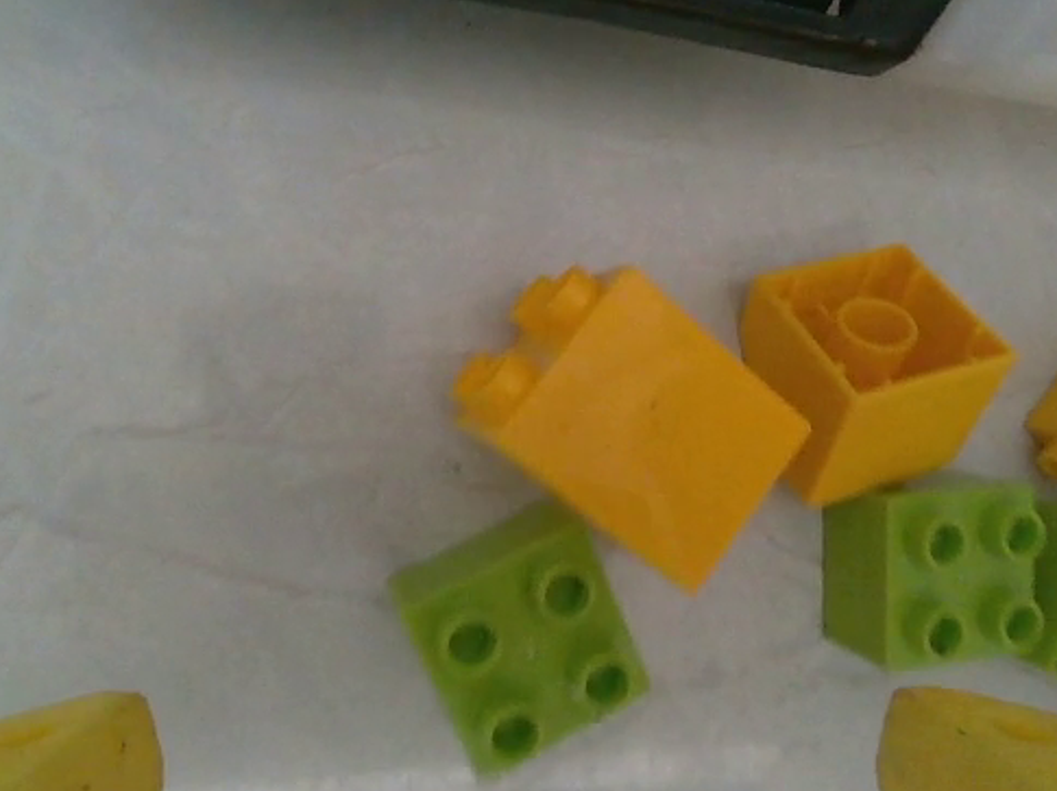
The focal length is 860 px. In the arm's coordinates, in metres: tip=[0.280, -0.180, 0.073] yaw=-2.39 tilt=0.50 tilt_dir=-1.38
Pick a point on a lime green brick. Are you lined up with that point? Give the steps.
Lime green brick: at (519, 635)
Spot straight below the gripper: (449, 644)
Error right in the picture ≈ 0.011 m
Error up in the picture ≈ 0.000 m
Picture right, in the arm's axes = (cos(yaw), sin(yaw)) = (cos(-2.39), sin(-2.39)) = (-0.731, -0.683)
Picture up, in the arm's axes = (-sin(yaw), cos(yaw)) = (0.683, -0.731)
Move = error right × picture right + error up × picture up = 0.011 × (-0.731, -0.683) + 0.000 × (0.683, -0.731) = (-0.008, -0.008) m
Target = tip + move = (0.280, -0.180) + (-0.008, -0.008) = (0.272, -0.188) m
Length of the move = √((-0.008)² + (-0.008)²) = 0.011 m
Lined up (within 0.02 m)? 0.011 < 0.02, so yes
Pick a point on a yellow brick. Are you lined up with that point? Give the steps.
Yellow brick: at (633, 421)
Spot straight below the gripper: (449, 644)
Error right in the picture ≈ 0.024 m
Error up in the picture ≈ 0.033 m
Picture right, in the arm's axes = (cos(yaw), sin(yaw)) = (cos(-2.39), sin(-2.39)) = (-0.731, -0.683)
Picture up, in the arm's axes = (-sin(yaw), cos(yaw)) = (0.683, -0.731)
Move = error right × picture right + error up × picture up = 0.024 × (-0.731, -0.683) + 0.033 × (0.683, -0.731) = (0.005, -0.041) m
Target = tip + move = (0.280, -0.180) + (0.005, -0.041) = (0.285, -0.221) m
Length of the move = √(0.005² + (-0.041)²) = 0.041 m
Lined up (within 0.02 m)? 0.041 ≥ 0.02, so no
